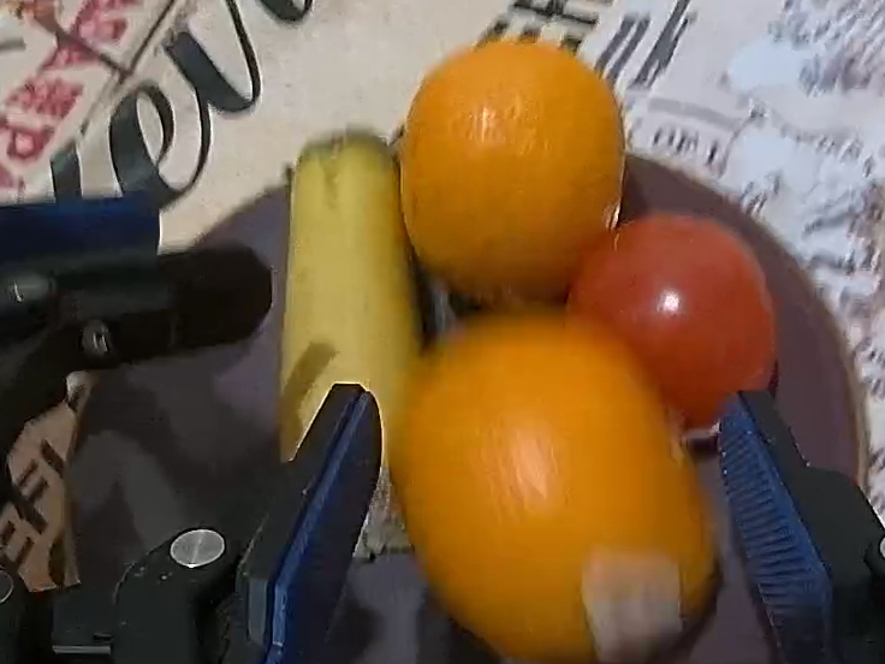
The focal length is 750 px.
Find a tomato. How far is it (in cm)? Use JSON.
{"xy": [678, 312], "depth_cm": 14.9}
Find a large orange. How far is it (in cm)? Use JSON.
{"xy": [552, 487], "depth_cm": 10.4}
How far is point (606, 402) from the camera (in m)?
0.114
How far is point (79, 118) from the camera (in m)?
0.296
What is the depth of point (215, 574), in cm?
7.0
